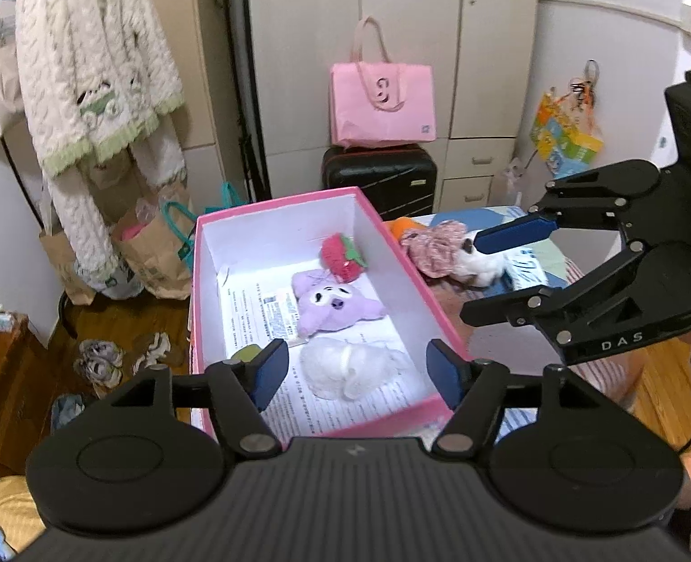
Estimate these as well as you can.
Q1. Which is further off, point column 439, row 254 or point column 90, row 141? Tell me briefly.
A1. Point column 90, row 141, by depth.

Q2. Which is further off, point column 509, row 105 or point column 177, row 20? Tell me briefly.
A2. Point column 509, row 105, by depth.

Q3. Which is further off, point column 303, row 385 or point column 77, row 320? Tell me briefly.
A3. Point column 77, row 320, by depth.

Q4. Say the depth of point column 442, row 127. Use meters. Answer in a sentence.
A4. It's 1.103 m away.

